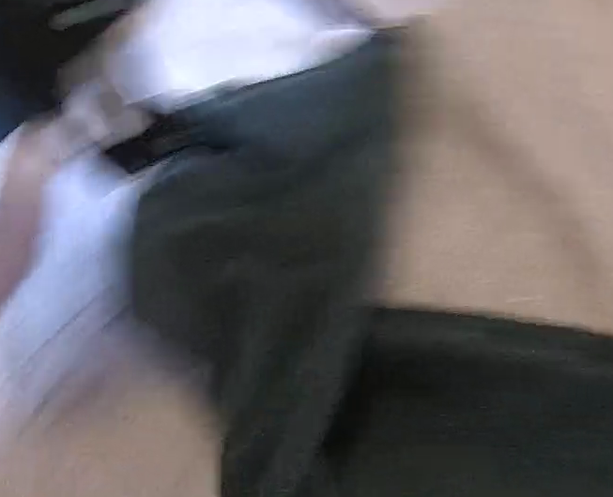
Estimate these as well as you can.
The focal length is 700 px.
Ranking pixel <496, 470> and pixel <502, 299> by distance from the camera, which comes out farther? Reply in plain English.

Pixel <502, 299> is further.

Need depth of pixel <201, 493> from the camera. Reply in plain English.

22.7cm from the camera.

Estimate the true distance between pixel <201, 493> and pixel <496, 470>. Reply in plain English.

Looks like 10.3cm.

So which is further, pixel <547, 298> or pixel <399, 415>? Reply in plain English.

Pixel <547, 298> is farther.

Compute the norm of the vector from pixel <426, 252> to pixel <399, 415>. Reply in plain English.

The distance is about 8.5cm.

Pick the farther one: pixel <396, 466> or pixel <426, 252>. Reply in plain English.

pixel <426, 252>

